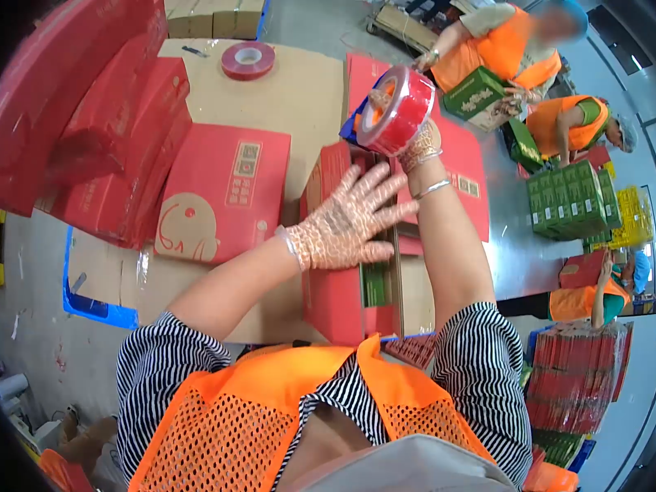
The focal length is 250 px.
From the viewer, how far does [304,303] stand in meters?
0.60

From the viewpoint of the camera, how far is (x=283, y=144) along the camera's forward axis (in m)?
0.54

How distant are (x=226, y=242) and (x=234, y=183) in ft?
0.42

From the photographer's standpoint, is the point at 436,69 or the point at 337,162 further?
the point at 436,69

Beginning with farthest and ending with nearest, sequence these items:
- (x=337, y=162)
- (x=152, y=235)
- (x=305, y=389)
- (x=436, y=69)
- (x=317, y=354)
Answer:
(x=436, y=69)
(x=152, y=235)
(x=337, y=162)
(x=317, y=354)
(x=305, y=389)

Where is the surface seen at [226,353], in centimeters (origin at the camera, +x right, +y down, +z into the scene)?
(-12.5, 13.1, 26.9)

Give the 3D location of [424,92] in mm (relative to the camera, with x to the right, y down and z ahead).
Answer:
(106, -174, 230)

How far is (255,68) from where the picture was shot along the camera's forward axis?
625mm

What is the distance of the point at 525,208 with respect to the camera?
1061 mm

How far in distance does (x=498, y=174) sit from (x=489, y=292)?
3.612 ft

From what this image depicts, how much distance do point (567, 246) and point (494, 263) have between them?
114.5 cm

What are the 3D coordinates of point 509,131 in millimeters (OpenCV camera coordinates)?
(963, -620, 980)

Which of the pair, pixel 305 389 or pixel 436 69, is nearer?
pixel 305 389

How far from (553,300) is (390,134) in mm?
1630

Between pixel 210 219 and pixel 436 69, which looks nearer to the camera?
pixel 210 219

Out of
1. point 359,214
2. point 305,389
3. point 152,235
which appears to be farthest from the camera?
point 152,235

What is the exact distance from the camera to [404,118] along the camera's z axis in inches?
9.52

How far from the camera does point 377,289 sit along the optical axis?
0.40 metres

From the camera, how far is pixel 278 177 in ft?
1.74

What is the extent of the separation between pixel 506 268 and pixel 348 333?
87.8cm

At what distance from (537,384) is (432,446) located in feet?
10.26

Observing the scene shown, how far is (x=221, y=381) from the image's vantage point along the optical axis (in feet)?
0.70

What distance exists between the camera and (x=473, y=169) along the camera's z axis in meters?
0.62
